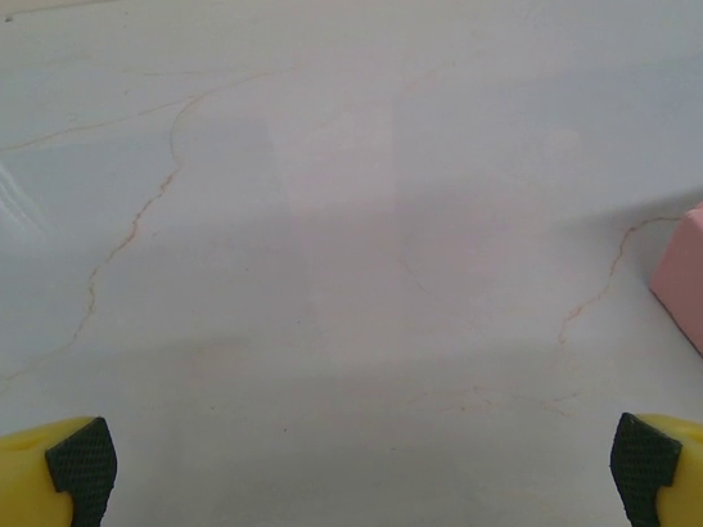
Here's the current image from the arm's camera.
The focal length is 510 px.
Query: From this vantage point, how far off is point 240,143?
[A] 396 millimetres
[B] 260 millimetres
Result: [B] 260 millimetres
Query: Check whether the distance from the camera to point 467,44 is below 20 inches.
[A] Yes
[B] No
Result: [A] Yes
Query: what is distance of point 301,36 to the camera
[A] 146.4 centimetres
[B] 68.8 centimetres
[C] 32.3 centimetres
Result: [C] 32.3 centimetres
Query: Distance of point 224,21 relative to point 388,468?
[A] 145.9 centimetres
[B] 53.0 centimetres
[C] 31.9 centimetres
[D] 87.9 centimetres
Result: [C] 31.9 centimetres
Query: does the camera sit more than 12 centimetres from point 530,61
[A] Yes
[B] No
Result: [A] Yes
